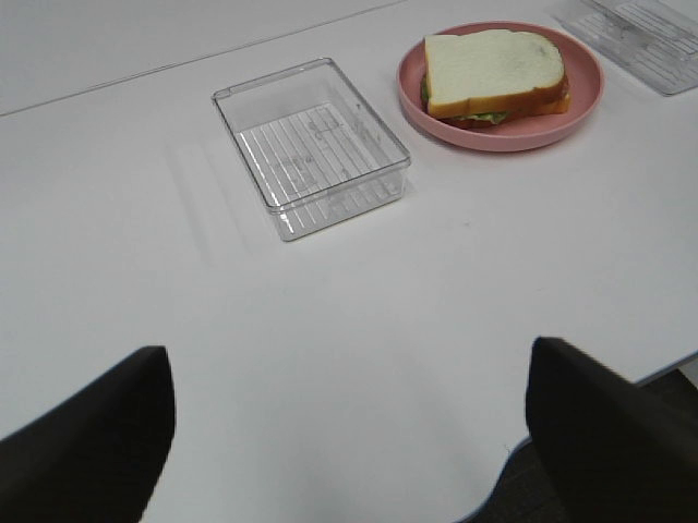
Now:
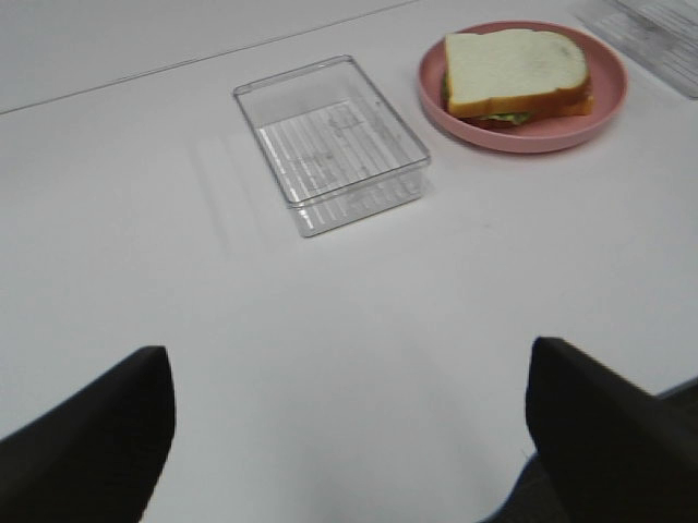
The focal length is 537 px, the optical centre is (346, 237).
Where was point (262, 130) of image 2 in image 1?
[241, 134]
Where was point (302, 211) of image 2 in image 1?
[283, 215]
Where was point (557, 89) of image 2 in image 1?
[535, 89]
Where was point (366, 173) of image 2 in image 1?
[347, 176]
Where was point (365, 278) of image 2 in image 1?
[347, 280]
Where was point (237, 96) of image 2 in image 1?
[216, 101]
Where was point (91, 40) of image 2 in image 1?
[69, 47]
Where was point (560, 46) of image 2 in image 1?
[537, 46]
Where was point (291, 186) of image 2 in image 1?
[272, 191]
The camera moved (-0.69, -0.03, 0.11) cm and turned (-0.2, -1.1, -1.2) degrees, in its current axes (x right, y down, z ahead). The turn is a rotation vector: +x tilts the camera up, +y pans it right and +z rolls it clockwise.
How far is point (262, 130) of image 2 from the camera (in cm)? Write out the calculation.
Same point in image 1: (241, 134)
Lens distortion: small
Without the rotation = (241, 134) rotated by (0.2, 1.1, 1.2) degrees = (254, 130)
Parallax in x = 254 - 262 = -8 px, too small to triangulate
Depth: about 58.4 cm
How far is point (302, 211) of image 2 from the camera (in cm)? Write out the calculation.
Same point in image 1: (283, 215)
Lens distortion: small
Without the rotation = (283, 215) rotated by (0.2, 1.1, 1.2) degrees = (294, 212)
Parallax in x = 294 - 302 = -8 px, too small to triangulate
Depth: about 45.2 cm
